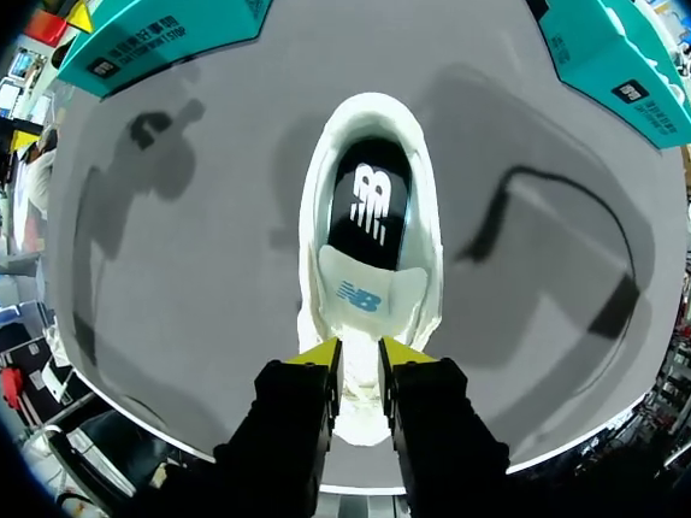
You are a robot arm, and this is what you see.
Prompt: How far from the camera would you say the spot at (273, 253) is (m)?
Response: The camera is 0.239 metres from the spot at (273, 253).

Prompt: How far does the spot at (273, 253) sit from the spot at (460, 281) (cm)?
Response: Somewhere around 18.1 centimetres.

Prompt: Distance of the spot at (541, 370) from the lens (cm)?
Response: 23.2 centimetres, roughly.

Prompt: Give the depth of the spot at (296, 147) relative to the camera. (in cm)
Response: Roughly 22.6 centimetres.

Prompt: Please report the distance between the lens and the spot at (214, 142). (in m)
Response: It's roughly 0.231 metres from the lens.

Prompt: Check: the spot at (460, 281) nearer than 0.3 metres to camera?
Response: yes

